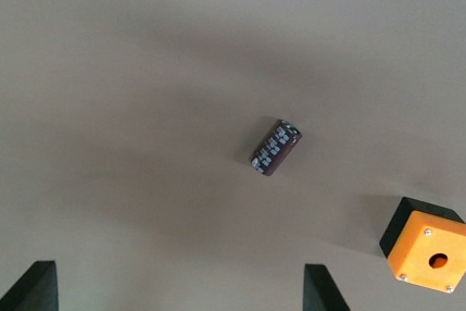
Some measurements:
The separation between the fingertips and the orange box at pixel (x=430, y=247) measures 40.5 cm.
Only counting the approach direction, the small dark red-black component at pixel (x=271, y=152) is forward of the fingertip plane by 31.0 cm.
To reach the small dark red-black component at pixel (x=271, y=152), the hand has to go right.
